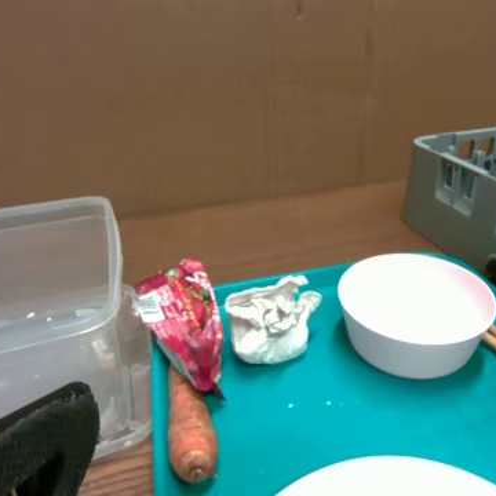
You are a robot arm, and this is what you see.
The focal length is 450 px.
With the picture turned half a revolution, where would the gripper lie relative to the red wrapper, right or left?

Left.

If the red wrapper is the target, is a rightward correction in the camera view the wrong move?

Yes.

